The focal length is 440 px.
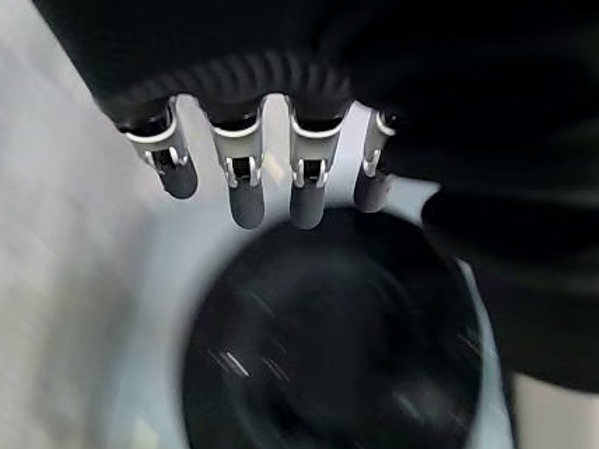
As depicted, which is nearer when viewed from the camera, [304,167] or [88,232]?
[304,167]

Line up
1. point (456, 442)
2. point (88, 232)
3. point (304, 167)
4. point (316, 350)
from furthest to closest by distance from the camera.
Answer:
point (88, 232) > point (316, 350) > point (456, 442) > point (304, 167)

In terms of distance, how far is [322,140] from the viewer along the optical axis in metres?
0.131

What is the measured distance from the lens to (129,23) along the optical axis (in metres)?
0.066

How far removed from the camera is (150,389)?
0.646m

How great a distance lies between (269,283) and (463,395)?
30.7 cm

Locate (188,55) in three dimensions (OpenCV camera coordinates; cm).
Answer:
(-1.7, -2.5, 7.0)

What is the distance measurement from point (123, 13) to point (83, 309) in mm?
729

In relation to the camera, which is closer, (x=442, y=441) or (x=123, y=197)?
(x=442, y=441)

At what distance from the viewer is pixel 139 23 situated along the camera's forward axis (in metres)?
0.065

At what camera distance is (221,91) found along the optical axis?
79 mm

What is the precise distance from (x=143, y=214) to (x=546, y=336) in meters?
0.822

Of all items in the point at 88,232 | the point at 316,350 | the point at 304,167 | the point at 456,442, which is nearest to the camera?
the point at 304,167

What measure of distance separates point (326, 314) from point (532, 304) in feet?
1.815

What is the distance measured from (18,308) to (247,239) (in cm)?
34.5

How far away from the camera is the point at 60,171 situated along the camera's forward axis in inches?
27.24

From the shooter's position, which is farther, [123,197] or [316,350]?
[123,197]

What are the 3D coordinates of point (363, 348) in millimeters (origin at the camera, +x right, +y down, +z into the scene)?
(84, 163, 553)

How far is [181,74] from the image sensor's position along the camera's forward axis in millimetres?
75

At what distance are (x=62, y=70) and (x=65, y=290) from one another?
345mm

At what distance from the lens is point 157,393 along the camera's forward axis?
636mm

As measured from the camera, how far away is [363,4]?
0.051 meters

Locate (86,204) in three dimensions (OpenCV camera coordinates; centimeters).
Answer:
(-35.2, -3.1, 72.1)
